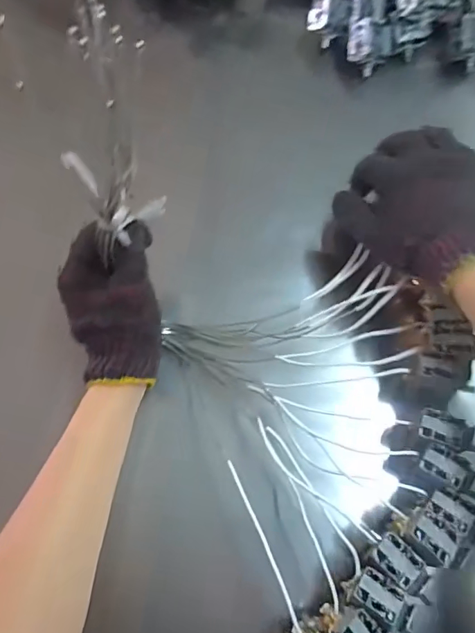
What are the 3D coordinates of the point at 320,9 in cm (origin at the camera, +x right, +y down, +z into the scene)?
(9.2, -34.1, 52.6)

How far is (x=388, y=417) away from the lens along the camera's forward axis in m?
0.399

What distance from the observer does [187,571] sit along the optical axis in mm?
422

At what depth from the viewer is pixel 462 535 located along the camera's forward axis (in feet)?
1.048

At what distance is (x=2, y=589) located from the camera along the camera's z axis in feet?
0.985

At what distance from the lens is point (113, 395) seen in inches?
14.02

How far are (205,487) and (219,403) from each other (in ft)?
0.289

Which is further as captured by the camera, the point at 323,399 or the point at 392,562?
the point at 323,399

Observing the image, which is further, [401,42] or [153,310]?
[401,42]

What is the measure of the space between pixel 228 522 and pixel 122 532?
0.316 ft

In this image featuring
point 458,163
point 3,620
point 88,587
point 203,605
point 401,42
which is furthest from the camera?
point 401,42

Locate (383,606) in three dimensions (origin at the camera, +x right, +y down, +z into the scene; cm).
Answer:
(9.4, 18.6, 30.5)

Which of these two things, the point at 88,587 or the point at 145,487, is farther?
the point at 145,487

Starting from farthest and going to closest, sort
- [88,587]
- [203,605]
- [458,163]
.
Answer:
1. [203,605]
2. [458,163]
3. [88,587]

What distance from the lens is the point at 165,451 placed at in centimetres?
44.2

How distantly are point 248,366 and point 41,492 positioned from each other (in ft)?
0.599

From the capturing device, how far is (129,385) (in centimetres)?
36.2

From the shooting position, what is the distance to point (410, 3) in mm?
513

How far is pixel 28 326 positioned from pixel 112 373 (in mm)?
399

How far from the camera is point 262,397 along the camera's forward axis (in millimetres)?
395

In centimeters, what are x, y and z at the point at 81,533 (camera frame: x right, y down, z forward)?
(-10.9, 15.1, 33.0)

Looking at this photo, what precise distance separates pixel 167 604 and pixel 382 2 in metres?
0.648

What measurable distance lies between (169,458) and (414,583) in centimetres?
22.6
